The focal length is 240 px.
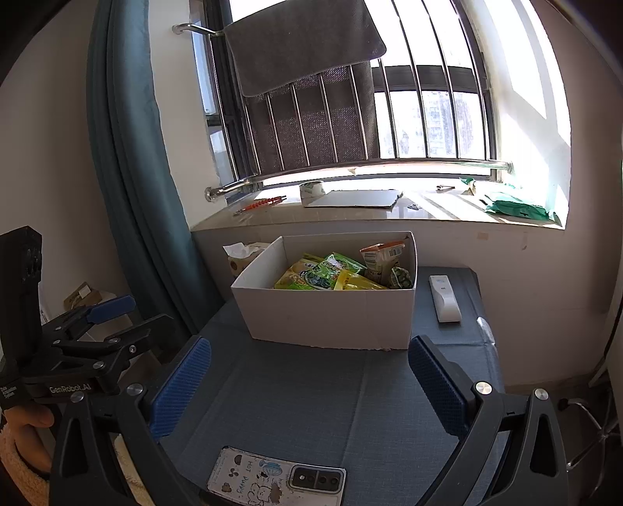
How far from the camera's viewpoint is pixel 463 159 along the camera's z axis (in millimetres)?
708

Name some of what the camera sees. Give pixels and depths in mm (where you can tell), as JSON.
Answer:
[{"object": "white remote", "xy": [444, 297], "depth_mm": 393}, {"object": "teal curtain", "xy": [129, 155], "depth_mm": 505}, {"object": "cartoon case", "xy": [276, 481]}, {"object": "orange-topped pack", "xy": [379, 253], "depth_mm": 389}, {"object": "white cardboard box", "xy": [331, 315], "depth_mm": 345}]

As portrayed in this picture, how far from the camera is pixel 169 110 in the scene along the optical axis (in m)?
0.64

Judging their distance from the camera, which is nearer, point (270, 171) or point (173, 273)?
point (173, 273)

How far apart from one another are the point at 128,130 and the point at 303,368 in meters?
0.77

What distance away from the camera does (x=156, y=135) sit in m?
0.55

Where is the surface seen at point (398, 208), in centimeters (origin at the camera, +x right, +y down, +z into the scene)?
(24.3, -16.1, 58.8)

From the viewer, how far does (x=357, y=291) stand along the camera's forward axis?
0.31 metres

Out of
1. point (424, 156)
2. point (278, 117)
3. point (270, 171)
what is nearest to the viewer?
point (424, 156)

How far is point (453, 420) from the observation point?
0.197ft

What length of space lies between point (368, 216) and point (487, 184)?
528 millimetres

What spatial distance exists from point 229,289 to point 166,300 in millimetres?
246

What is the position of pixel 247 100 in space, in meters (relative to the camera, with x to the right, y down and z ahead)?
(-0.272, -0.776, 0.880)

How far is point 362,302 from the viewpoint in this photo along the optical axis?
1.043ft

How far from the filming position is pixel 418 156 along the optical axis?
78.6 cm

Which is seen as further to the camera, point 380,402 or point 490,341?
point 490,341

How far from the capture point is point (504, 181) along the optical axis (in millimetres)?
688

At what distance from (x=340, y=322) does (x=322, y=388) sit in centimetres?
10.2
